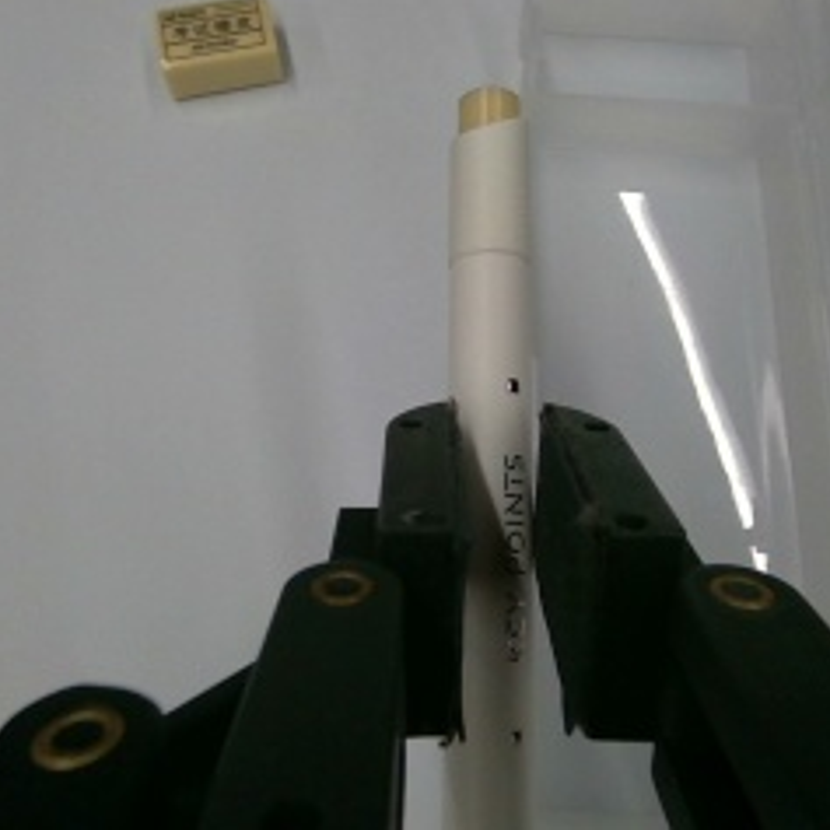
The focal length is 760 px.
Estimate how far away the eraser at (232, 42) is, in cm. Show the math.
Physical size ≈ 3.1 cm
Endpoints: (164, 55), (277, 35)
Apparent size = √((277 - 164)² + (55 - 35)²) = 115 px
Distance from the camera = focal length × physical size / apparent size = 760 × 3.1 / 115 = 20.5 cm
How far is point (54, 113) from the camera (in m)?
0.216
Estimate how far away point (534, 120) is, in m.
0.216
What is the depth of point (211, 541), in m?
0.175
